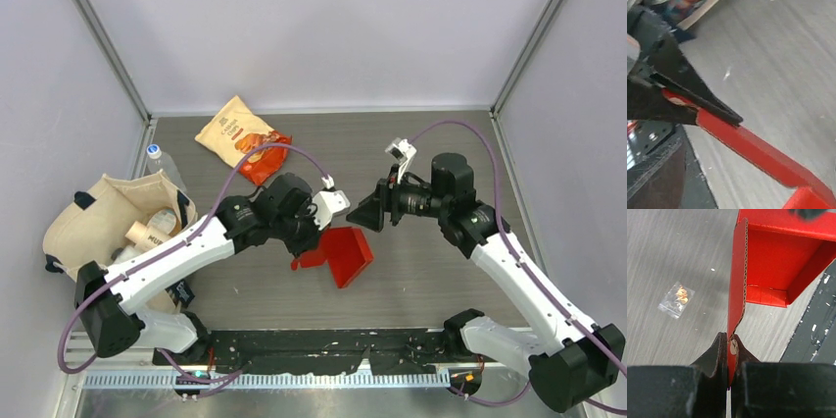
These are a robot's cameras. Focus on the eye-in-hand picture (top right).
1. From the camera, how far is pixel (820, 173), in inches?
~15.6 inches.
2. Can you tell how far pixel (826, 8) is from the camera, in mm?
~465 millimeters.
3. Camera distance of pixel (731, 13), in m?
~0.566 meters.
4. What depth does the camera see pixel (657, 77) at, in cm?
~19.3 centimeters.
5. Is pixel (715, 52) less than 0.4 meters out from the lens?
No.
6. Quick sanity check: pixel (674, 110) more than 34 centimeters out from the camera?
No.
